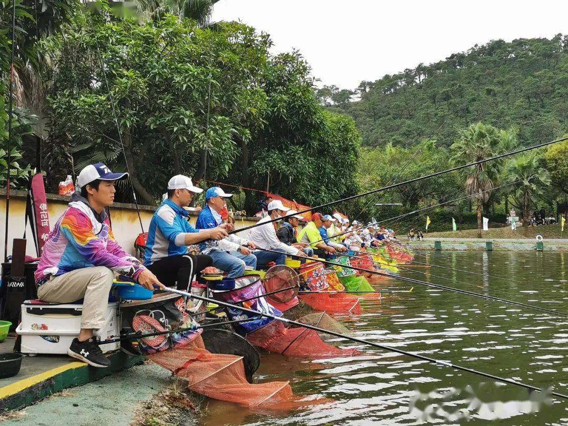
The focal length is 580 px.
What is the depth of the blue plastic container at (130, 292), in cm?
478.5
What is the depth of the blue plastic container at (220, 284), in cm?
683.6
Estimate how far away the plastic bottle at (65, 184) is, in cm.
959.4
